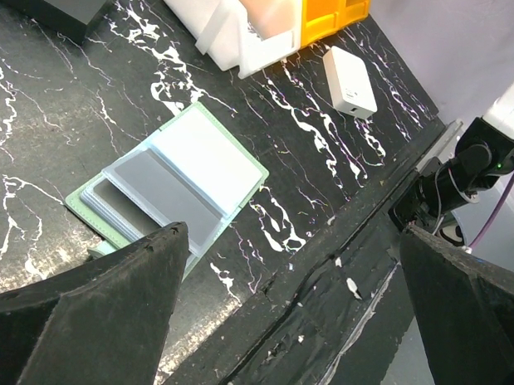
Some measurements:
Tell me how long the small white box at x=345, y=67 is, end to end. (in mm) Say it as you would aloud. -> one hundred ten millimetres
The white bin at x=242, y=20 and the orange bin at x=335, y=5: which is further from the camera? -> the orange bin
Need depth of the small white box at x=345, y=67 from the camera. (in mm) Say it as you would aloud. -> five hundred twenty-eight millimetres
